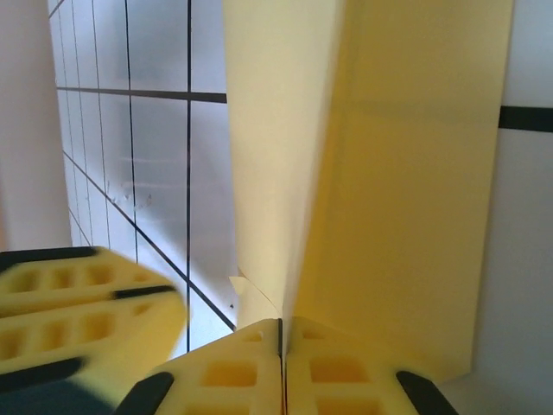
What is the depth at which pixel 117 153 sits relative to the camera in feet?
0.940

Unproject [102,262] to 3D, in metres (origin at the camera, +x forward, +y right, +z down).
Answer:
(0.129, -0.066, 0.020)

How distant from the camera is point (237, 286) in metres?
0.149

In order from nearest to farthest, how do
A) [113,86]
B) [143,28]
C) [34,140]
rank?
[143,28] → [113,86] → [34,140]

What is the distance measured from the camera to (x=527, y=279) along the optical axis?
63mm

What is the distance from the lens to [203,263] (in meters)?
0.175

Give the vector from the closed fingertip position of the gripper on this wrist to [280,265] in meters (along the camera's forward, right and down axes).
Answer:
(0.028, -0.001, -0.015)

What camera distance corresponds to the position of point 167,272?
0.221 meters

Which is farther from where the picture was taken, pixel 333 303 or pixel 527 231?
pixel 333 303

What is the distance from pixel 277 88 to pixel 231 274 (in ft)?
0.273

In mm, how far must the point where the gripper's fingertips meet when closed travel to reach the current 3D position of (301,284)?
24

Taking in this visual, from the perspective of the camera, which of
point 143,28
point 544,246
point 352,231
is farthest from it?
point 143,28

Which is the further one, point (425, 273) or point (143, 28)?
point (143, 28)

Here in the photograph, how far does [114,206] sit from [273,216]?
0.809ft

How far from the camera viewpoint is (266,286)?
13.0cm

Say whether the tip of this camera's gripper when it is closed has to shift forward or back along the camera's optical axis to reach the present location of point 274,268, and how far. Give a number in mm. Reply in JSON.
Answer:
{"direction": "forward", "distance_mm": 31}

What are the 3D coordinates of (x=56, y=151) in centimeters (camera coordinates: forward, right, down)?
(58.3, -37.8, -10.2)

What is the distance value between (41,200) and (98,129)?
14.10 inches

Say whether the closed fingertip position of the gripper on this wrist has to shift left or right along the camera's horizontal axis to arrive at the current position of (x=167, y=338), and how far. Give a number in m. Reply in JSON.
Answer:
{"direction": "left", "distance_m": 0.041}

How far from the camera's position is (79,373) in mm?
95

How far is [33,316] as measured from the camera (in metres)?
0.107

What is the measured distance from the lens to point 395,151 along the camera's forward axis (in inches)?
3.17

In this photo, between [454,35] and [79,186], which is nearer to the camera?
[454,35]

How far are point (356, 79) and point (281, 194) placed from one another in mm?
44

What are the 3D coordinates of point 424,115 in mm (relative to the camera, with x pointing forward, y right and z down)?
(74, 32, -21)

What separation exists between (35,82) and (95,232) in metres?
0.314
